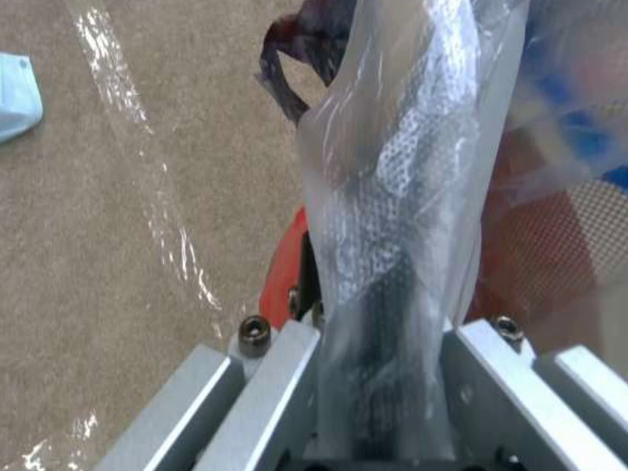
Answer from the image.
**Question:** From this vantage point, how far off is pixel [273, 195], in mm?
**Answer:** About 487 millimetres.

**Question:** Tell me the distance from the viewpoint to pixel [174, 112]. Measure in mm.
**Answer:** Close to 474 millimetres.

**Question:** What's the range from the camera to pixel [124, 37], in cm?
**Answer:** About 47.7 centimetres.

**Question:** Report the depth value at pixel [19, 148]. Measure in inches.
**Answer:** About 16.3 inches.

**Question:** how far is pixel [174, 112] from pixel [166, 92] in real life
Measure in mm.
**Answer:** It's about 25 millimetres.

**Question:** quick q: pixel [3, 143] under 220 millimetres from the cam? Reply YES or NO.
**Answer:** NO.

